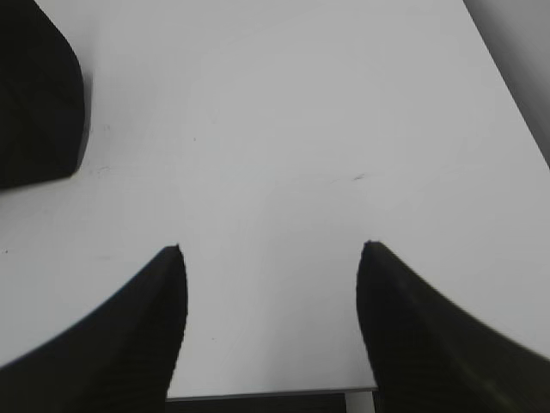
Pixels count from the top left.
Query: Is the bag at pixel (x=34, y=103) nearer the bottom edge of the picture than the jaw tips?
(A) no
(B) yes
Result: (A)
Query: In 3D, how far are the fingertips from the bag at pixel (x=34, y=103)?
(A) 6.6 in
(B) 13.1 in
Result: (B)
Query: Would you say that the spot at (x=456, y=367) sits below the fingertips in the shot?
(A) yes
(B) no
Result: (A)
